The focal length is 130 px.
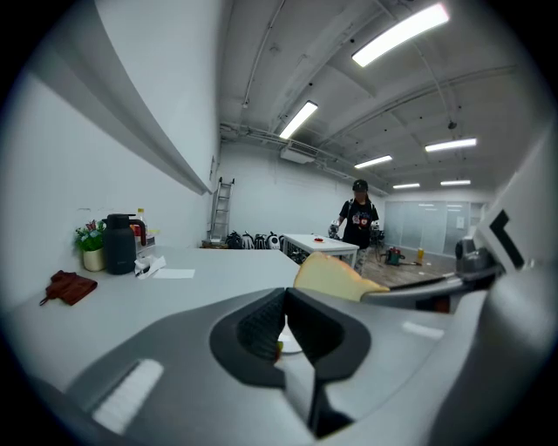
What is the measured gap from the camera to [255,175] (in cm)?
340.7

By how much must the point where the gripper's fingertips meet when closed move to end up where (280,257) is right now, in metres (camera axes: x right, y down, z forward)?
(-0.010, 0.154, 0.659)

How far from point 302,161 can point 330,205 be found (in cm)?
177.1

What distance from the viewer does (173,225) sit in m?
1.198

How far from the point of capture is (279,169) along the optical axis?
144.28 inches

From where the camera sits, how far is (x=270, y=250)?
2.951ft

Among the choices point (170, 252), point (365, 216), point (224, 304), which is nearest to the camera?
point (224, 304)

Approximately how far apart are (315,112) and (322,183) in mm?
2319

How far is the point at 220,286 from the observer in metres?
0.387

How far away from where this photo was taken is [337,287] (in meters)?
0.153

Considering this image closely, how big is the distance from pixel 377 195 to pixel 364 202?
5.398m

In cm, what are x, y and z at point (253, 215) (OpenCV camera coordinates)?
(-71.8, -19.0, 341.0)

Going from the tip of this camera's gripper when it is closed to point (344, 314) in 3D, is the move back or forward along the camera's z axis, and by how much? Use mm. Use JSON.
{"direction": "back", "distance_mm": 57}

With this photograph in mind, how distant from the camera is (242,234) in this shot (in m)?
3.213

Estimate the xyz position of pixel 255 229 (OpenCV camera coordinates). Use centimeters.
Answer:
(-65.4, 17.9, 344.0)

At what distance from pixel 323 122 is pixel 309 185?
1.906 meters

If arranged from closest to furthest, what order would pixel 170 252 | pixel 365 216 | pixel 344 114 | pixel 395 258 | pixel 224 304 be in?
pixel 224 304, pixel 170 252, pixel 365 216, pixel 344 114, pixel 395 258

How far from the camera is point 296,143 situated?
308.6 centimetres

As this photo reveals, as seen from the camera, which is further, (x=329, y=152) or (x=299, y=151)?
(x=329, y=152)

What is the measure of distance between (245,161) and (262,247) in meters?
2.322

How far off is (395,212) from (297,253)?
5309 millimetres

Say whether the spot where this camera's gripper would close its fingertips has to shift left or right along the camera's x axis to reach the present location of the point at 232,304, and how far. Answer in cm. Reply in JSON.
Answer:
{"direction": "left", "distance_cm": 3.6}

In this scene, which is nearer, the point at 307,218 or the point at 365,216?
the point at 365,216

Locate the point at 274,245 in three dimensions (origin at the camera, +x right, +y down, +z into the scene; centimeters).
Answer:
(-15.0, 53.1, 306.7)

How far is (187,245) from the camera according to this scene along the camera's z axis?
5.328 feet

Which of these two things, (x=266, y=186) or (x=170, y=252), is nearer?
(x=170, y=252)

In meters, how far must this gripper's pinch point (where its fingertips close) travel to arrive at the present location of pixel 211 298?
0.333
